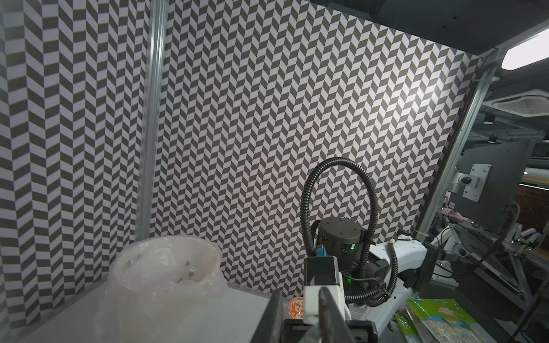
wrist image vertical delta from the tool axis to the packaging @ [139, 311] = 9.2 inches down
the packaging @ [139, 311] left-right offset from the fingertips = 10.1 inches left
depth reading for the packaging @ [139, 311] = 12.6 inches
